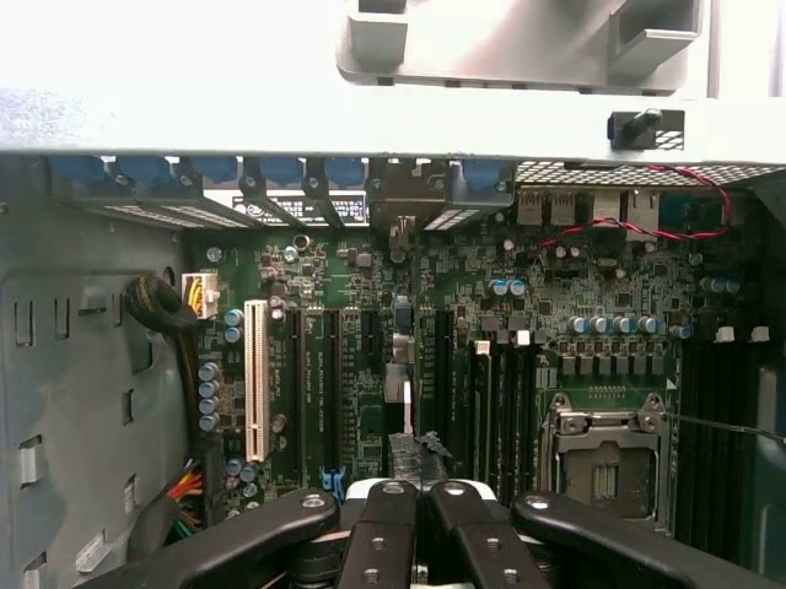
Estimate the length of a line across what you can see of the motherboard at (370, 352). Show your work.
Physical size ≈ 27.4 cm
Opposite edges: (199, 346), (681, 363)
Size in the image = √((681 - 199)² + (363 - 346)²) = 482 px
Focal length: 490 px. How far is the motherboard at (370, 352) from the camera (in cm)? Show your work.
Distance from the camera = focal length × physical size / size in the image = 490 × 27.4 / 482 = 27.9 cm
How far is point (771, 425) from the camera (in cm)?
27.6
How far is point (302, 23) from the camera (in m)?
0.271
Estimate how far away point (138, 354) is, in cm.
21.6
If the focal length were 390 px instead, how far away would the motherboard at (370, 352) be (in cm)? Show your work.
Distance from the camera = focal length × physical size / size in the image = 390 × 27.4 / 482 = 22.2 cm
